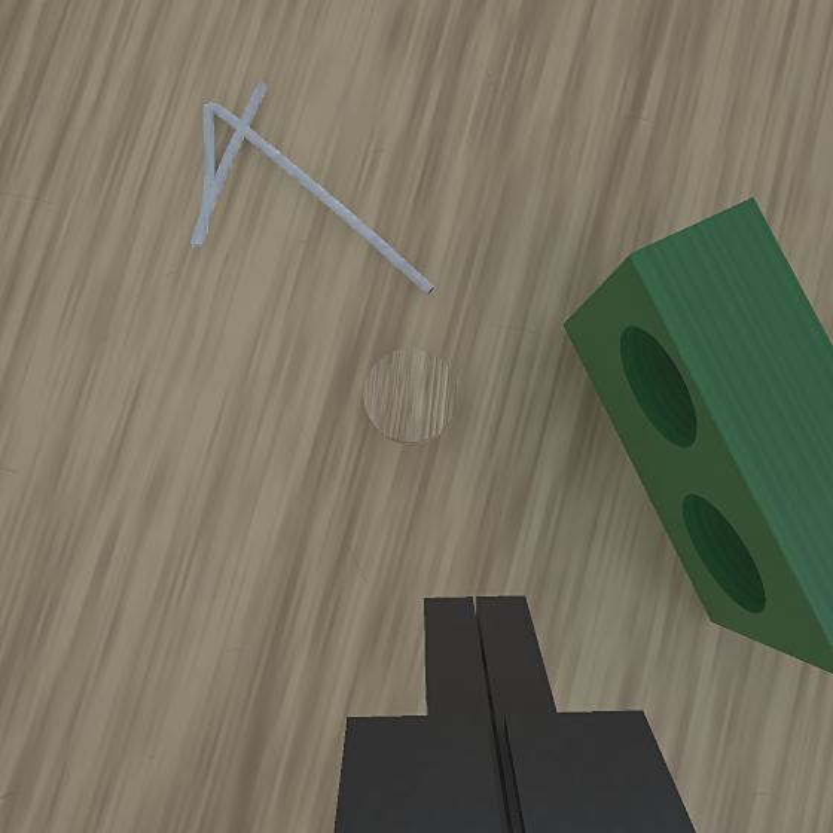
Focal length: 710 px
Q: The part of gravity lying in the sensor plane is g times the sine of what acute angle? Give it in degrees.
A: 6°
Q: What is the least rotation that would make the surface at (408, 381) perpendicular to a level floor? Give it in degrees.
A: 90°
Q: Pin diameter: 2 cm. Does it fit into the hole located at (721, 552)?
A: yes
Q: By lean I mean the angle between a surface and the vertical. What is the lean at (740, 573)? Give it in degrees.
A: 50°
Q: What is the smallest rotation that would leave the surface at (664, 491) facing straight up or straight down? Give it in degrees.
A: 90°
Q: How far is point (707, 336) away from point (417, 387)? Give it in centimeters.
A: 11 cm
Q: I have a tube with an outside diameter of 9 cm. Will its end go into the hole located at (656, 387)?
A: no
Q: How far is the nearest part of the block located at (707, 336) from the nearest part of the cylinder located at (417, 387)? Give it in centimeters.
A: 6 cm
